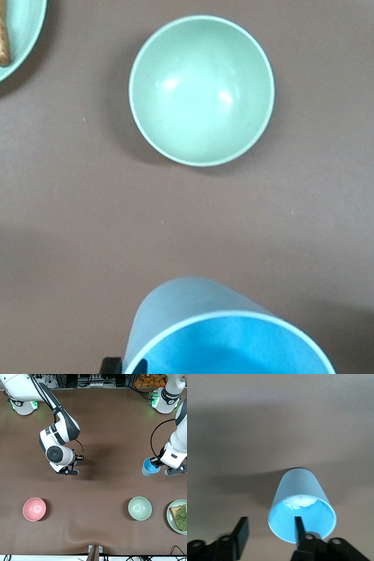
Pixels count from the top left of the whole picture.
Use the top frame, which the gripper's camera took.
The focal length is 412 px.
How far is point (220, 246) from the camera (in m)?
0.456
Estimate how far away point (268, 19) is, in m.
0.425
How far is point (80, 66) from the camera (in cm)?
42.3
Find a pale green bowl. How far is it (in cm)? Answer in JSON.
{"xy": [201, 88], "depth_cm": 42.0}
